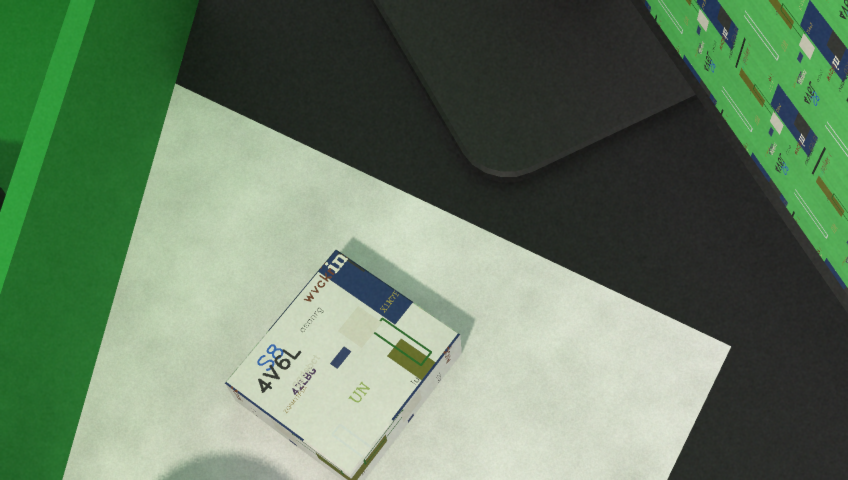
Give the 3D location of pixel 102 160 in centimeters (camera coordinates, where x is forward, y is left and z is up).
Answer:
(59.7, 14.9, 3.7)

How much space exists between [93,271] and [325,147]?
13.6 centimetres

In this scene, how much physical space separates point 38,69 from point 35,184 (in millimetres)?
183

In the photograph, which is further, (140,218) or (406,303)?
(140,218)

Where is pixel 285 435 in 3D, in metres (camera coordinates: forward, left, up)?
(0.594, 0.064, -0.090)

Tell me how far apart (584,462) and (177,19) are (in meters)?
0.310

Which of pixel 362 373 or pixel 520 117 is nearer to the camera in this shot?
pixel 362 373

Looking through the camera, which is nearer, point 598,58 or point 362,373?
point 362,373

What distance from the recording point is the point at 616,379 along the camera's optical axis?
60.5 centimetres

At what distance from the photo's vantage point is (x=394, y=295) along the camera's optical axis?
0.597m

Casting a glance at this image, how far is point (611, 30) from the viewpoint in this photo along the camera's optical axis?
2.210 feet

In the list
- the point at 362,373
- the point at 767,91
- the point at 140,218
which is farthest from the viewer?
the point at 140,218

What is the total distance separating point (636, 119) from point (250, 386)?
0.236 m

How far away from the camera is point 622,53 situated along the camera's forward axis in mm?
667

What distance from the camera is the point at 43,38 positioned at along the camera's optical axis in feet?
2.291

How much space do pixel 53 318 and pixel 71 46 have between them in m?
0.118

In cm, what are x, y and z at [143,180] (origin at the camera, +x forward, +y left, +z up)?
(65.6, 14.3, 3.0)

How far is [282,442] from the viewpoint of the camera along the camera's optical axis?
60.0 cm

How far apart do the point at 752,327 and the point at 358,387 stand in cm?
19.0

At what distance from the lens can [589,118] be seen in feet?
2.140

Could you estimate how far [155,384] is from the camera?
61.6cm

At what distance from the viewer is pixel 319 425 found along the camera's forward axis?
57.3cm

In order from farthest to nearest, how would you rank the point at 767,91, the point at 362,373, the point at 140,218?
the point at 140,218
the point at 362,373
the point at 767,91
